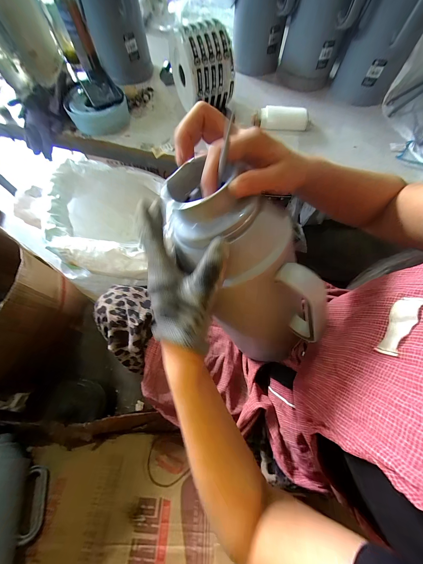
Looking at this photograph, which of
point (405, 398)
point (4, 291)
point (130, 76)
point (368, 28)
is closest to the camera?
point (405, 398)

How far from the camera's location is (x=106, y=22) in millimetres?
541

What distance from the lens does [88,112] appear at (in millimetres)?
537

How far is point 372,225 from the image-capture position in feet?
1.186

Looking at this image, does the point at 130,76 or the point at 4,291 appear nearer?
the point at 130,76

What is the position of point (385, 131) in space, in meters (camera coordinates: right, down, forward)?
(0.481, -0.417, 0.578)

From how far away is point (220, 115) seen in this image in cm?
20.2

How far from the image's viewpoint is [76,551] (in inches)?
19.88

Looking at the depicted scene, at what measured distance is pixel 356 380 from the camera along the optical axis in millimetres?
200

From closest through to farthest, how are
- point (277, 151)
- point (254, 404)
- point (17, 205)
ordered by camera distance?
1. point (277, 151)
2. point (254, 404)
3. point (17, 205)

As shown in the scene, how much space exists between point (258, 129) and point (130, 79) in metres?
0.738

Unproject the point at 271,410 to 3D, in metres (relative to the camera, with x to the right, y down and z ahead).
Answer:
(0.101, 0.216, 0.353)

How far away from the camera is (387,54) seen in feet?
1.691

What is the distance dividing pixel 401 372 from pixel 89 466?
82.1 cm

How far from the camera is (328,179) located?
0.908 feet

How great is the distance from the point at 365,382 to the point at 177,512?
68.1 centimetres

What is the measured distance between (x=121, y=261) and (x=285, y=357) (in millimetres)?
402

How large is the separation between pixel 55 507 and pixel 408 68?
146.5 centimetres

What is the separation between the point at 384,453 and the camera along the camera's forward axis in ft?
0.496

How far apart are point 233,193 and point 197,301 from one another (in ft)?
0.336

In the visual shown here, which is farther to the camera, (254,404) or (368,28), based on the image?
(368,28)

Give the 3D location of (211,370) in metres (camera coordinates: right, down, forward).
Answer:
(-0.001, 0.168, 0.398)

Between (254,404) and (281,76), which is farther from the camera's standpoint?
(281,76)
